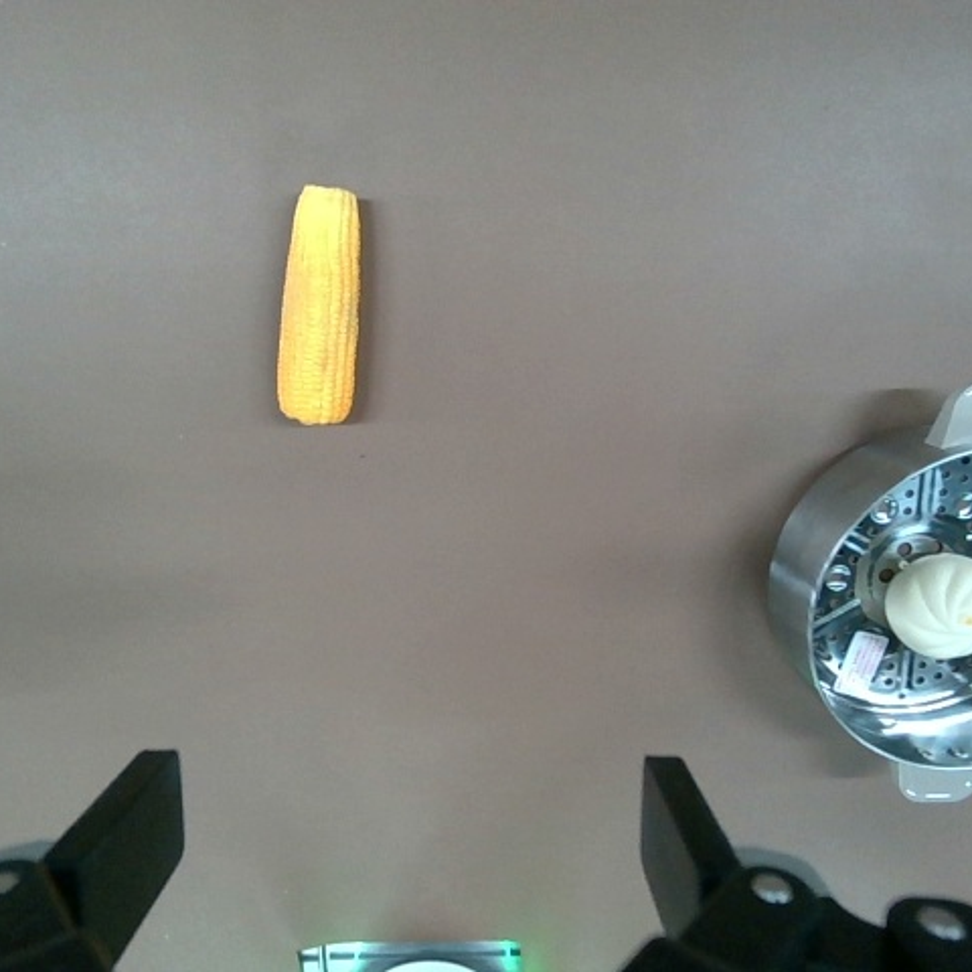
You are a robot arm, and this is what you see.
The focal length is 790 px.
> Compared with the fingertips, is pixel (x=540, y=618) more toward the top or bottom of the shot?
top
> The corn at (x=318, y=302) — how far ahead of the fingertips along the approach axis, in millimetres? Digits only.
363
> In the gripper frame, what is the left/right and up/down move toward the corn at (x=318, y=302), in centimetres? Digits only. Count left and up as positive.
[+8.4, +14.0]
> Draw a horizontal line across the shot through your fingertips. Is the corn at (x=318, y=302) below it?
no
